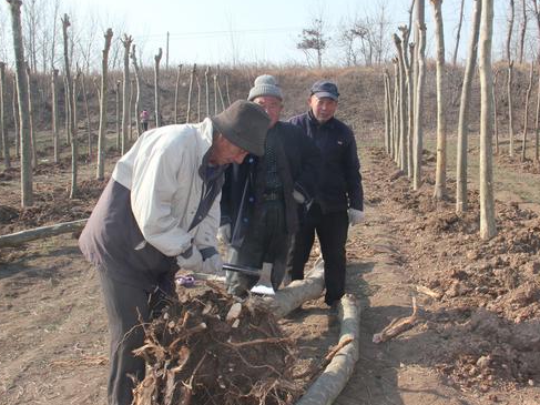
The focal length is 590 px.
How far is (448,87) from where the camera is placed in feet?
109

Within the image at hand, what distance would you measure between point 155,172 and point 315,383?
1.46 meters

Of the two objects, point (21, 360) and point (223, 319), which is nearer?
point (223, 319)

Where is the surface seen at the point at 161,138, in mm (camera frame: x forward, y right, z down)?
(2756, -500, -297)

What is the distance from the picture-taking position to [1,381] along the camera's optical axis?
396 centimetres

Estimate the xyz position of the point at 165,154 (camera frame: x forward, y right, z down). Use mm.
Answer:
(2682, -467, -214)

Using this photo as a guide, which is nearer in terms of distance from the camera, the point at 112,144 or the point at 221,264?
the point at 221,264

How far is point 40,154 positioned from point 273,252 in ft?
62.3

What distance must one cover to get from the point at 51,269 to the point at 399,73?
1164 cm

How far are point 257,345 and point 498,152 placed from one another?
1672 cm

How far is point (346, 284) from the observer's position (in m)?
5.66

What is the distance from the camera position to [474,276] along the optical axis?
5089 mm

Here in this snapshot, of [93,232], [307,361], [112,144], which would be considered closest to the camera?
[93,232]

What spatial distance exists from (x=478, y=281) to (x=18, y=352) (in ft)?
12.1

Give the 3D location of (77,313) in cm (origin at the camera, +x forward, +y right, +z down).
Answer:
(530, -170, 98)

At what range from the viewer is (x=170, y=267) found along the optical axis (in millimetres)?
3175

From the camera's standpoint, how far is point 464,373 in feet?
11.6

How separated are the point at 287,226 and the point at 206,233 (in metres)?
1.11

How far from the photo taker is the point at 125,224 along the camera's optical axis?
287 centimetres

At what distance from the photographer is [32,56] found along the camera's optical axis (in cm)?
3284

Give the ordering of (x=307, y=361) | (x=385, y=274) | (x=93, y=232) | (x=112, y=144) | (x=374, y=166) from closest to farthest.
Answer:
(x=93, y=232), (x=307, y=361), (x=385, y=274), (x=374, y=166), (x=112, y=144)

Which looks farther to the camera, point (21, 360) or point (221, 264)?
point (21, 360)

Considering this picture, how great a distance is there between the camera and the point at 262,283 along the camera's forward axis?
14.2ft
